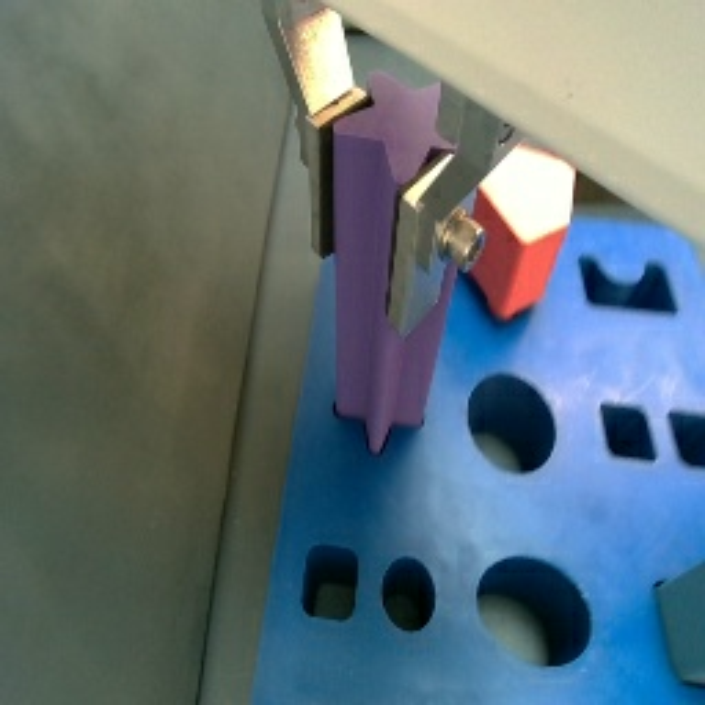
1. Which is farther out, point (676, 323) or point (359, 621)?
point (676, 323)
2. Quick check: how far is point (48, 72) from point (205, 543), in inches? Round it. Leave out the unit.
9
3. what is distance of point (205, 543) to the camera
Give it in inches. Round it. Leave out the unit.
9
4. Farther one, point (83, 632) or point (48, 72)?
point (48, 72)
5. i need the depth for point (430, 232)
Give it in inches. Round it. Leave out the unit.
5
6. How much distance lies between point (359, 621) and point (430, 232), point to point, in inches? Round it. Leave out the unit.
5
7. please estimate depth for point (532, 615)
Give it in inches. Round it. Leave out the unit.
9
